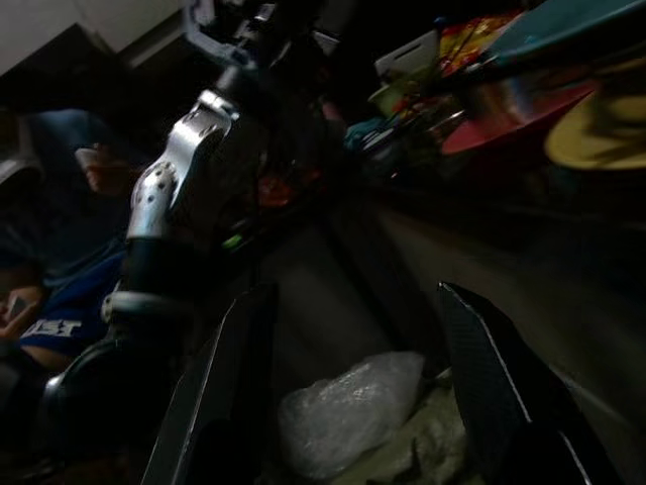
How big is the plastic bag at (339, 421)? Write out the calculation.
True size ≈ 31.9 cm
Endpoints: (284, 447), (417, 386)
Size in pixels = √((417 − 284)² + (447 − 386)²) = 146 px
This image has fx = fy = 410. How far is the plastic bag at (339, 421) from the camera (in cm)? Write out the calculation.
Distance from the camera = focal length × true size / size in pixels = 410 × 31.9 / 146 = 89.6 cm
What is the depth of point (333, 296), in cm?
94.9
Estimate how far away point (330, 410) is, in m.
0.86
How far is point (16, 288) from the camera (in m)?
0.97
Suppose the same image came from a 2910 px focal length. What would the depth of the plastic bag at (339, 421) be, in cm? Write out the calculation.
Distance from the camera = focal length × true size / size in pixels = 2910 × 31.9 / 146 = 635.8 cm
